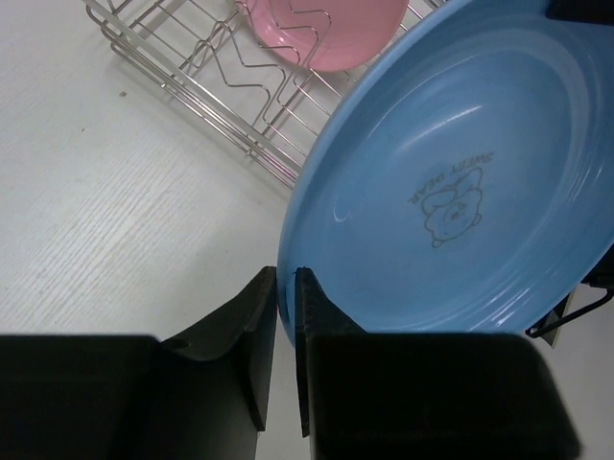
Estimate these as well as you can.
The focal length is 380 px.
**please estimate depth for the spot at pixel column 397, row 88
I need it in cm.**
~13.0 cm

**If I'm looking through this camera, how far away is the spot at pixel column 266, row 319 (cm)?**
~11.1 cm

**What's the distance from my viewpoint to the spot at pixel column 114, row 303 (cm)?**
~35.9 cm

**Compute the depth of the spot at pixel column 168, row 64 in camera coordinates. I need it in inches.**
~15.0 in

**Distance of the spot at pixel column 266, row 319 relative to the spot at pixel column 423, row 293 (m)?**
~0.119 m

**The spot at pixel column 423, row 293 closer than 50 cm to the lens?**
Yes

